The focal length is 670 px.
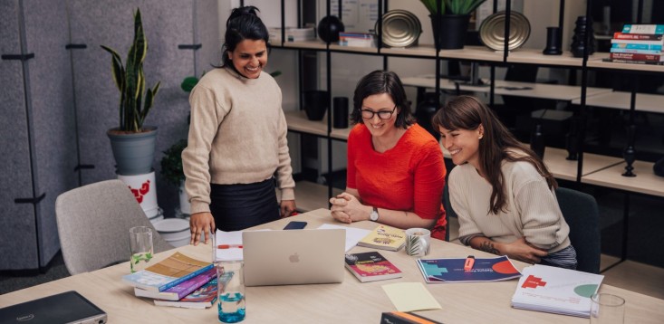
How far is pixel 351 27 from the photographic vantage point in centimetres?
496

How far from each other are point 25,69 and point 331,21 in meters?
1.70

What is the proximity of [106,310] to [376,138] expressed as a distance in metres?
1.18

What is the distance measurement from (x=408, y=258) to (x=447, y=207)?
2.00 feet

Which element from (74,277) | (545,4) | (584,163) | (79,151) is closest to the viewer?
(74,277)

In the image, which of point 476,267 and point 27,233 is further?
point 27,233

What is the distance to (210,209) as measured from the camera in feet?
8.78

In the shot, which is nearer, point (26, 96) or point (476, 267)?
point (476, 267)

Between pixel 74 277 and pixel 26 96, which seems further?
pixel 26 96

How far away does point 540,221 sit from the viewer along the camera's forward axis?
2.07 m

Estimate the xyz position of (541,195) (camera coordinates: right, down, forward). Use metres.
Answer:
(0.65, 0.11, 2.08)

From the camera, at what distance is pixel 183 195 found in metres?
4.05

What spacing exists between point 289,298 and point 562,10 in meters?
2.52

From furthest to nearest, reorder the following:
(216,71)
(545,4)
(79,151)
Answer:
(545,4), (79,151), (216,71)

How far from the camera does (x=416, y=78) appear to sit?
18.4 ft

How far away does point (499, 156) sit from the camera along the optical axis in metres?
2.14

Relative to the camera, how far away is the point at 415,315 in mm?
1633

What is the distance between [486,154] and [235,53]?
3.22ft

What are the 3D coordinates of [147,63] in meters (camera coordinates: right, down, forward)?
(-1.12, -0.59, 4.03)

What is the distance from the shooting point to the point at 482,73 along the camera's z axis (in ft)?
20.3

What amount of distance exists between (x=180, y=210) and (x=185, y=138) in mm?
453

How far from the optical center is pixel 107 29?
397 cm

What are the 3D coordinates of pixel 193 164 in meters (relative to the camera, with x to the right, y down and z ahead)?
(-0.51, 0.01, 2.44)
